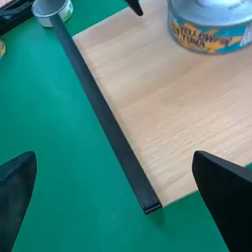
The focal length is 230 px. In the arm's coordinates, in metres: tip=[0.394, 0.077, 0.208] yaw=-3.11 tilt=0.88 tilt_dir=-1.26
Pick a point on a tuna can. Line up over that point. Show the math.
Tuna can: at (218, 24)
Where the gripper would land: (135, 183)
Offset right in the image ≈ 0.074 m
Offset up in the image ≈ 0.115 m
Image right, in the arm's axes = (cos(yaw), sin(yaw)) = (cos(-3.11), sin(-3.11)) = (-1.000, -0.032)
Image up, in the arm's axes = (-sin(yaw), cos(yaw)) = (0.032, -1.000)
Move = offset right × image right + offset up × image up = 0.074 × (-1.000, -0.032) + 0.115 × (0.032, -1.000) = (-0.070, -0.117) m
Target = tip + move = (0.394, 0.077) + (-0.070, -0.117) = (0.324, -0.040) m
Length of the move = √((-0.070)² + (-0.117)²) = 0.136 m
Lined up before moving (within 0.02 m)? 0.136 ≥ 0.02, so no
